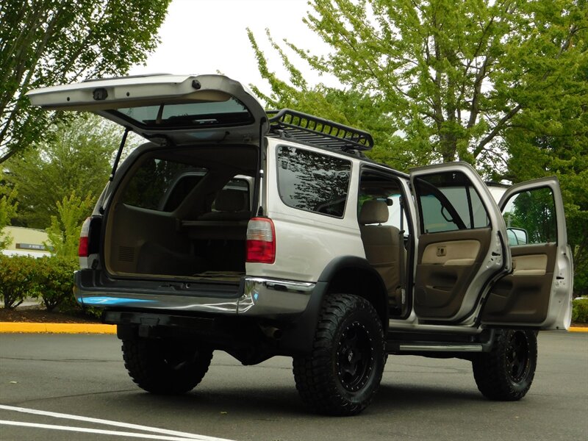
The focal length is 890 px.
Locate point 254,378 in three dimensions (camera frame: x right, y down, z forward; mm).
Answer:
(-412, 1654, 9367)

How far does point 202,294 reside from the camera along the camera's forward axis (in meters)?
6.11

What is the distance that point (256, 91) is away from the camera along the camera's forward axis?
23.9 m

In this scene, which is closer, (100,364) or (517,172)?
(100,364)

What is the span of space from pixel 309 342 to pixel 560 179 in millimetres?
16142

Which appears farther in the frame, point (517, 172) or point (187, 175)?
point (517, 172)

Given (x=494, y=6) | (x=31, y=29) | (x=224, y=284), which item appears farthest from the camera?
(x=494, y=6)

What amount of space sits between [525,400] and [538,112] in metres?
12.8

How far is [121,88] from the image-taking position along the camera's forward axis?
6113 mm

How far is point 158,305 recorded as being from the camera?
624cm

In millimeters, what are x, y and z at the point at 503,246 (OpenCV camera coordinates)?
(1783, 222, 7613)

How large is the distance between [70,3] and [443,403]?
497 inches

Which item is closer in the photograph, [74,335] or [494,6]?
[74,335]

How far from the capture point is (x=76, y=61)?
1817cm

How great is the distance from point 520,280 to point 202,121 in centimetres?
332

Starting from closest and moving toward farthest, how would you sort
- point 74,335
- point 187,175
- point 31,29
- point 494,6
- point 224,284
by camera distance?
point 224,284 < point 187,175 < point 74,335 < point 31,29 < point 494,6

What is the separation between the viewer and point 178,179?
7.52 m

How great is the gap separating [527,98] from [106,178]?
32.4 metres

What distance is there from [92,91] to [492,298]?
164 inches

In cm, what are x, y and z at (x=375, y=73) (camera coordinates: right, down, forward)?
(195, -352, 2142)

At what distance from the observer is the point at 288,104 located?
22297 millimetres

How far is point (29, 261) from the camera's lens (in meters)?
16.2

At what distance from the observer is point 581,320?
25.6 metres
